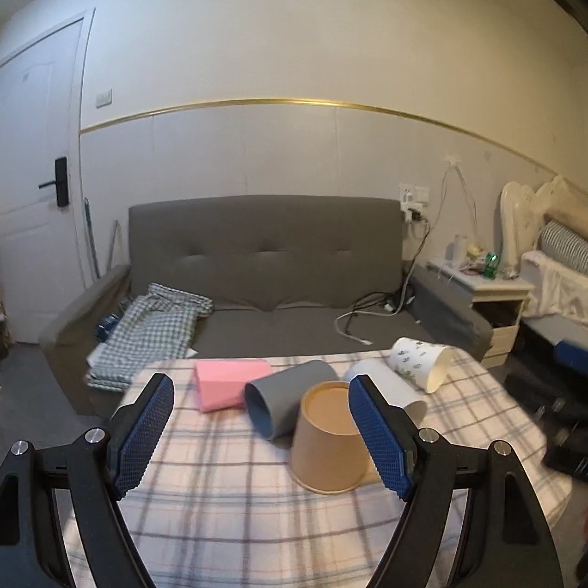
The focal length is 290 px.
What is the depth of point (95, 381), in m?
0.70
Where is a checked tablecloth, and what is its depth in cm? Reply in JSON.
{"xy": [224, 510], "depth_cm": 21.6}
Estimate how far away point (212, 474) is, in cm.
25.7
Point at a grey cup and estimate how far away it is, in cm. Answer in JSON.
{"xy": [291, 399], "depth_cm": 28.9}
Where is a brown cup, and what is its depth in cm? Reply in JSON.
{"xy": [328, 443], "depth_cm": 20.9}
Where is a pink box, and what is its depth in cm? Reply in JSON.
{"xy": [231, 385], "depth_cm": 33.1}
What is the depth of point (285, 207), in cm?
106.4
